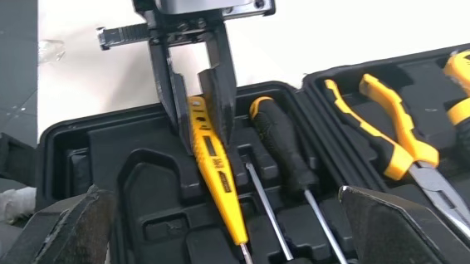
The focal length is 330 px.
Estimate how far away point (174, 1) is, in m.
0.146
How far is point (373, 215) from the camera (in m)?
0.082
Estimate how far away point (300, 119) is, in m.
0.234
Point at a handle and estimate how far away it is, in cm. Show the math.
Position in the image: (394, 160)
Edge pixels: (333, 102), (405, 174)
Span in the image = sqrt((405 - 333)**2 + (174 - 102)**2) = 102 px
Real span ~ 7.0 cm
Distance = focal length * real span / span in the image = 330 * 7.0 / 102 = 22.6 cm
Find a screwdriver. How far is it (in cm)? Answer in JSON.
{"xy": [273, 124], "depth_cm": 22.9}
